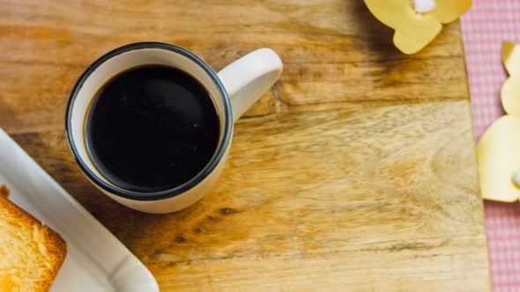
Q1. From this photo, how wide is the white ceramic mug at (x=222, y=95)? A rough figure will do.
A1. Roughly 0.08 m.

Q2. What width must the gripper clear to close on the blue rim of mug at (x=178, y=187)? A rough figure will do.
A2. That'd be about 0.08 m.

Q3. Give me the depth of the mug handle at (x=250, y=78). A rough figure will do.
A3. It's roughly 0.43 m from the lens.

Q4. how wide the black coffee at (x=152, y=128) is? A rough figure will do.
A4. My estimate is 0.07 m.

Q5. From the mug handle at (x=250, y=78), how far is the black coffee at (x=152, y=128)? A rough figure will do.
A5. Looks like 0.06 m.

